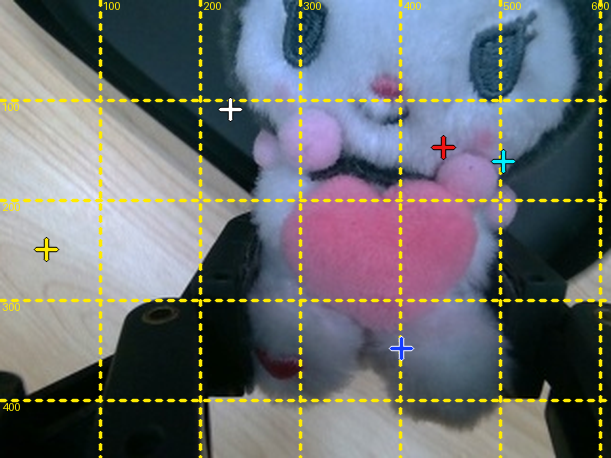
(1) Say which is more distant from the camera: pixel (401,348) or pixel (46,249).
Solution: Pixel (46,249)
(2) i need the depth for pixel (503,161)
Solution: Approx. 6.2 cm
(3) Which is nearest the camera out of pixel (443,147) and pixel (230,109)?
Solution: Pixel (443,147)
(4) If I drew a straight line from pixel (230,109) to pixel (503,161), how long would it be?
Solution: Approx. 14.4 cm
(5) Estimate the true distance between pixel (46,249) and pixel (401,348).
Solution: Approx. 18.2 cm
